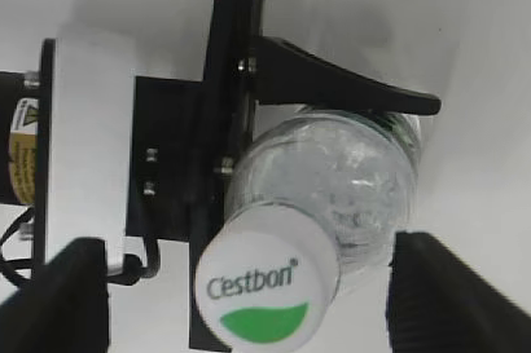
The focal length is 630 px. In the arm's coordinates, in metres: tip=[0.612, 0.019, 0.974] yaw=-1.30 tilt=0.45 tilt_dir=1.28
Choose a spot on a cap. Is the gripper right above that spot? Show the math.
Cap: pixel (268, 272)
Going straight down, the gripper lands at: (275, 253)
Gap right in the image ≈ -0.001 m
Gap up in the image ≈ -0.004 m
Image right, in the arm's axes = (cos(yaw), sin(yaw)) = (cos(-1.30), sin(-1.30)) = (0.267, -0.964)
Image up, in the arm's axes = (-sin(yaw), cos(yaw)) = (0.964, 0.267)
Move = gap right × image right + gap up × image up = -0.001 × (0.267, -0.964) + (-0.004) × (0.964, 0.267) = (-0.004, 0.000) m
Target = tip + move = (0.612, 0.019) + (-0.004, 0.000) = (0.608, 0.019) m
Length of the move = √((-0.004)² + 0.000²) = 0.004 m
Lined up (within 0.02 m)? 0.004 < 0.02, so yes
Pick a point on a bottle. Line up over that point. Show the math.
Bottle: pixel (320, 197)
Going straight down, the gripper lands at: (275, 253)
Gap right in the image ≈ -0.004 m
Gap up in the image ≈ -0.002 m
Image right, in the arm's axes = (cos(yaw), sin(yaw)) = (cos(-1.30), sin(-1.30)) = (0.267, -0.964)
Image up, in the arm's axes = (-sin(yaw), cos(yaw)) = (0.964, 0.267)
Move = gap right × image right + gap up × image up = -0.004 × (0.267, -0.964) + (-0.002) × (0.964, 0.267) = (-0.003, 0.003) m
Target = tip + move = (0.612, 0.019) + (-0.003, 0.003) = (0.609, 0.022) m
Length of the move = √((-0.003)² + 0.003²) = 0.004 m
Lined up to begin with (within 0.02 m)? 0.004 < 0.02, so yes
